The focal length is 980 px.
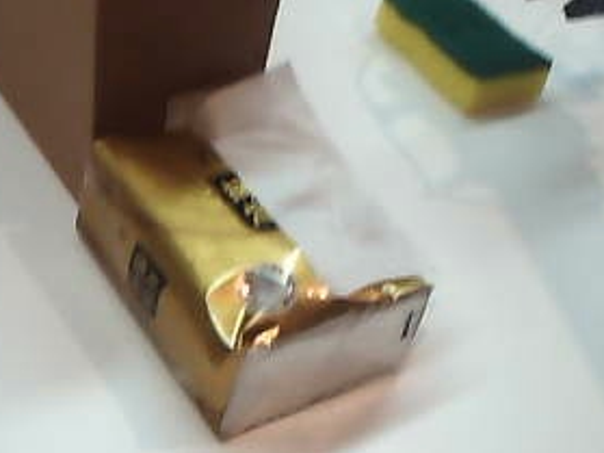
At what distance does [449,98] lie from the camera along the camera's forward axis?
25.02 inches

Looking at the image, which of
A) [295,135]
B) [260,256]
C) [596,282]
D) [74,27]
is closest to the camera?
[260,256]

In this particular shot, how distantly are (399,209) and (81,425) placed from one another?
0.226m

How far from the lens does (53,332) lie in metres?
0.422

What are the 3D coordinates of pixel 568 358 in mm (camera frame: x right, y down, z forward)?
(131, 65, 481)

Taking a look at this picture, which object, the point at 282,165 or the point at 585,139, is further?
the point at 585,139

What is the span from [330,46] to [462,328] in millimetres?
250

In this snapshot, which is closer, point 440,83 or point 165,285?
point 165,285

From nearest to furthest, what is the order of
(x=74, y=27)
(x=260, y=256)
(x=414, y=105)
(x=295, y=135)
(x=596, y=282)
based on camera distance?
(x=260, y=256), (x=74, y=27), (x=295, y=135), (x=596, y=282), (x=414, y=105)

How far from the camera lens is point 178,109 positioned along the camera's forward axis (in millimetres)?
455

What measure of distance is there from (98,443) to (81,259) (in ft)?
0.344

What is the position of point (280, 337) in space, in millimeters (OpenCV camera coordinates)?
(-8, 42, 374)

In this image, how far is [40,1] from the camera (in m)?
0.449

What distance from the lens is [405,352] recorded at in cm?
44.3

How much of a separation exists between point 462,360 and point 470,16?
0.295m

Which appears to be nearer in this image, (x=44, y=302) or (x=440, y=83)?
(x=44, y=302)

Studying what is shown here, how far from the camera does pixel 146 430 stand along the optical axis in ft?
1.292

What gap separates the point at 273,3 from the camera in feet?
1.483

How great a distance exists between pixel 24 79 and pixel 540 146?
31.5cm

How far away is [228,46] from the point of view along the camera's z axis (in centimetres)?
45.3

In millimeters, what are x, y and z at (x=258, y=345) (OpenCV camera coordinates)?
(-16, 45, 370)

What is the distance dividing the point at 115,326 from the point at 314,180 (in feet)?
0.360

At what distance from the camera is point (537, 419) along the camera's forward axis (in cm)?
44.6
